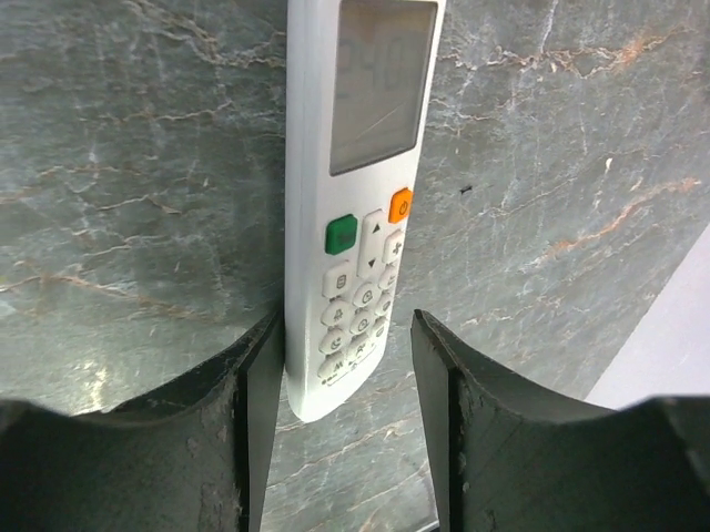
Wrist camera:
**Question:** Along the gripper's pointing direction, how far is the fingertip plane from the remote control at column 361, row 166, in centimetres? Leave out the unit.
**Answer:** 0.8

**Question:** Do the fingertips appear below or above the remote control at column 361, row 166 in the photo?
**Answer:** below

